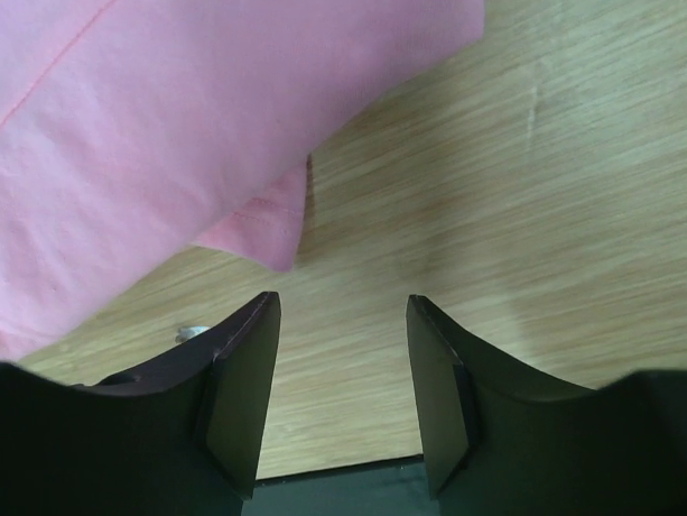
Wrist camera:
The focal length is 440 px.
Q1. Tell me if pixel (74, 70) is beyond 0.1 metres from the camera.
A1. yep

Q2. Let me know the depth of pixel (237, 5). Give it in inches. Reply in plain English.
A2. The distance from the camera to pixel (237, 5) is 4.8 inches.

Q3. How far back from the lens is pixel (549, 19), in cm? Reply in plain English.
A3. The camera sees pixel (549, 19) at a depth of 10.8 centimetres.

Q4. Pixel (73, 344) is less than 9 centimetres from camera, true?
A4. nope

